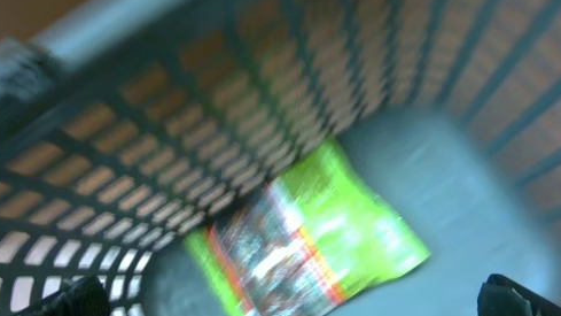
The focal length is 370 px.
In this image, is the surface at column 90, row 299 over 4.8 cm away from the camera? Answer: yes
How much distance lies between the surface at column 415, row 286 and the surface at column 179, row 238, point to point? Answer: approx 23.6 cm
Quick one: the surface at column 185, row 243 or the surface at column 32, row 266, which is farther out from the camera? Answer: The surface at column 185, row 243 lies farther out.
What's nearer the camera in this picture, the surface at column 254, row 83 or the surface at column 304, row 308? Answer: The surface at column 254, row 83 is closer to the camera.
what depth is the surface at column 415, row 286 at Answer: Roughly 32.8 cm.
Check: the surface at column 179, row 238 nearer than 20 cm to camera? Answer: no
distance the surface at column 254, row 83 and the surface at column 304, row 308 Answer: 20.5 cm
